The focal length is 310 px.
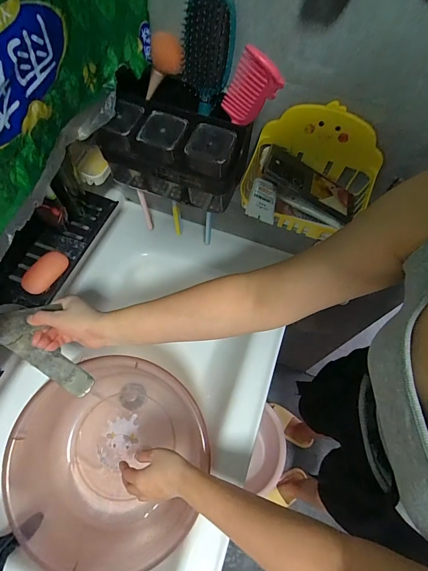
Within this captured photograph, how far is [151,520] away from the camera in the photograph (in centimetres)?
56.1

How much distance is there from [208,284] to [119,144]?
0.248 metres

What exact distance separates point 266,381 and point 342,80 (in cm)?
49.1

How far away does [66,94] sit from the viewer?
0.367m

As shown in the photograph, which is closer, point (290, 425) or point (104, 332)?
point (104, 332)

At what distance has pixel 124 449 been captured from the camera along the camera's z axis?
0.621 metres

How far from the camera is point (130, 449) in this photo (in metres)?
0.621

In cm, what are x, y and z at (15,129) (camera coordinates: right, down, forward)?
(-19.9, -15.7, 31.2)

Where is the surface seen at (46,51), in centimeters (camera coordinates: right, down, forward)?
(-17.0, -23.7, 31.5)

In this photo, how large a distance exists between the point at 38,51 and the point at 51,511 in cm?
70.4

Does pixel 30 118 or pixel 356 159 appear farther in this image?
pixel 356 159

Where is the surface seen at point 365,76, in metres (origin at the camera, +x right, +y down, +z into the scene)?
(0.193, -0.266, 0.396)

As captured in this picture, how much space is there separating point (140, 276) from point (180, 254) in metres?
0.108

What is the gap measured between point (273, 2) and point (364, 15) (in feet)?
0.353

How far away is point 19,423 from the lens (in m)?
0.547

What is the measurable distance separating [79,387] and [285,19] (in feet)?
1.843

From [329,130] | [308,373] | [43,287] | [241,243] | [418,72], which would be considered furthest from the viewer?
[308,373]

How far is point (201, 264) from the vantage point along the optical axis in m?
0.748

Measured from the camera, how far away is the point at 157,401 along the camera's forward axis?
2.150 ft

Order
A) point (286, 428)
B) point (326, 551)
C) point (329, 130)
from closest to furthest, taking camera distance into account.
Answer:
point (326, 551)
point (329, 130)
point (286, 428)

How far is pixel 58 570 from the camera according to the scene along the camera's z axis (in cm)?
47.1

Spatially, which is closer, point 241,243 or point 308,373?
point 241,243

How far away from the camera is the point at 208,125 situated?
43.8 centimetres
